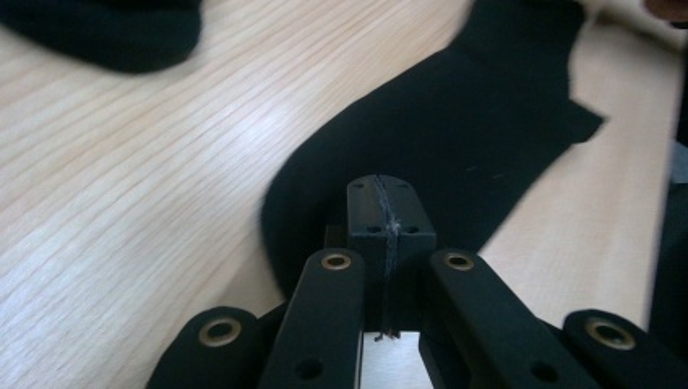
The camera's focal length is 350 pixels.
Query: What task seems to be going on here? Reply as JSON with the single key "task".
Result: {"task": "handling socks on a table"}
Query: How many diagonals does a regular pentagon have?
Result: Five diagonals
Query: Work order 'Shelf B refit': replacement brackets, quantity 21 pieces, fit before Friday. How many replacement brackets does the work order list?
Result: The work order lists 21 pieces.
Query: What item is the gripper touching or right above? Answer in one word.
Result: Sock
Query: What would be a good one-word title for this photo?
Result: Socks
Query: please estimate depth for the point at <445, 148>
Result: The point at <445, 148> is at a depth of 6.2 in.
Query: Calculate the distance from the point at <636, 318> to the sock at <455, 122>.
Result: The actual distance between the point at <636, 318> and the sock at <455, 122> is close to 4.4 in.
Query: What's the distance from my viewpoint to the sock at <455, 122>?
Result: The sock at <455, 122> is at a depth of 6.5 in.
